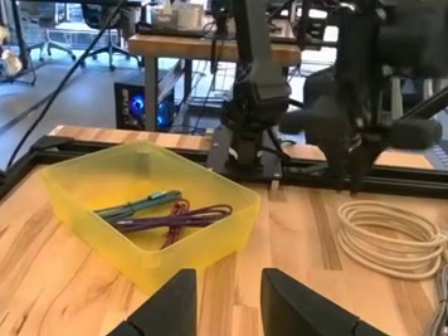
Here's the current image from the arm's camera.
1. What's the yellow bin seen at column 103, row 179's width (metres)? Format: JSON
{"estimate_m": 0.278}
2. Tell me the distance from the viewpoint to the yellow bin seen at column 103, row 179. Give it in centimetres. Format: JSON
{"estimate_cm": 63.9}
